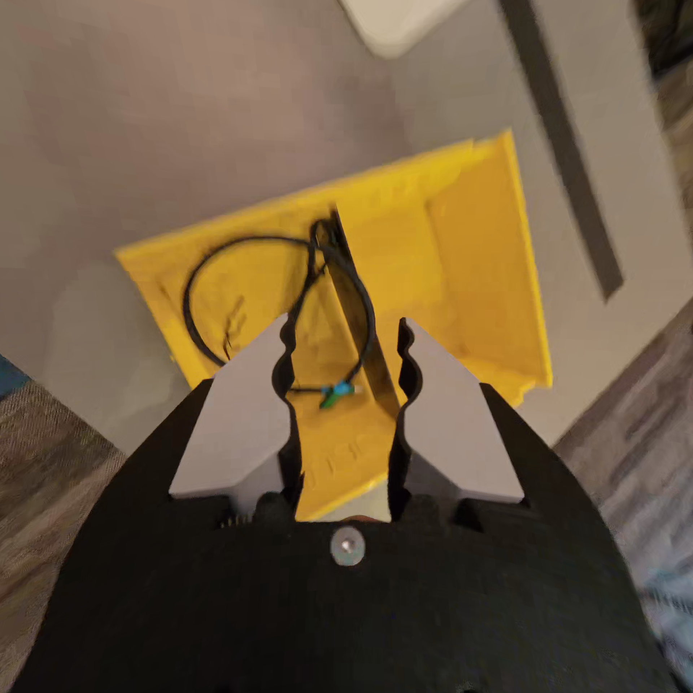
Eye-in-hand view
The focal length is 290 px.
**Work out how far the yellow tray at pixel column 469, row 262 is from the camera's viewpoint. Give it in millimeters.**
Measured from the camera, the yellow tray at pixel column 469, row 262 is 297 mm away.

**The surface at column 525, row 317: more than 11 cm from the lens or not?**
yes

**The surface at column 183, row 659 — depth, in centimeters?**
The distance between the lens and the surface at column 183, row 659 is 3.8 cm.

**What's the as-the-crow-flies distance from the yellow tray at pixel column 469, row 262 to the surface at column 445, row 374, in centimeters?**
A string stretched from the yellow tray at pixel column 469, row 262 to the surface at column 445, row 374 would measure 24.1 cm.

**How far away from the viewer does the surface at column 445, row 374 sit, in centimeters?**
Seen from the camera, the surface at column 445, row 374 lies at a depth of 9.5 cm.

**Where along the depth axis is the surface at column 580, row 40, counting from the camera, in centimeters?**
Relative to the camera, the surface at column 580, row 40 sits at a depth of 34.3 cm.

